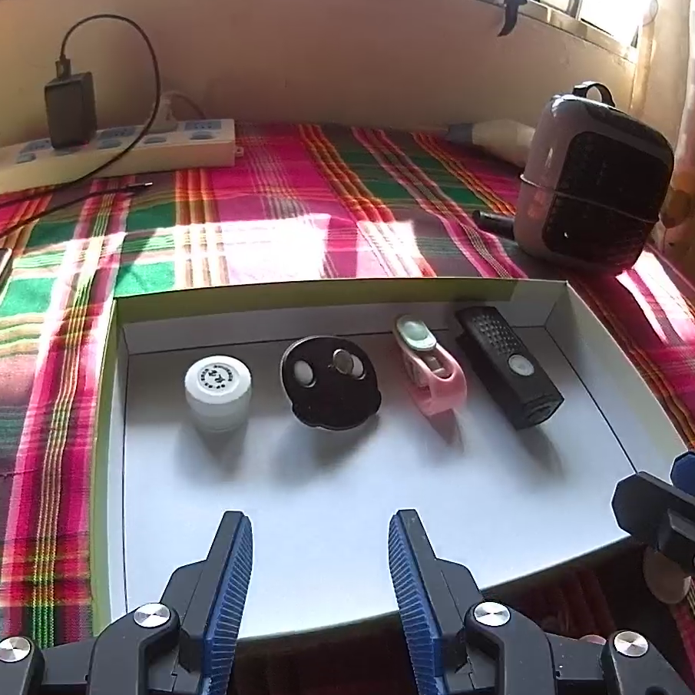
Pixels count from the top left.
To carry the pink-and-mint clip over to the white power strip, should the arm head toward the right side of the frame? no
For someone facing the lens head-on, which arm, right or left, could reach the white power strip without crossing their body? right
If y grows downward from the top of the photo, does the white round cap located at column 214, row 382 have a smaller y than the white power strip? no
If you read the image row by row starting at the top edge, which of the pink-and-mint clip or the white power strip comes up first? the white power strip
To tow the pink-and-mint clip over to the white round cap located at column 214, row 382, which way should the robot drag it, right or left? left
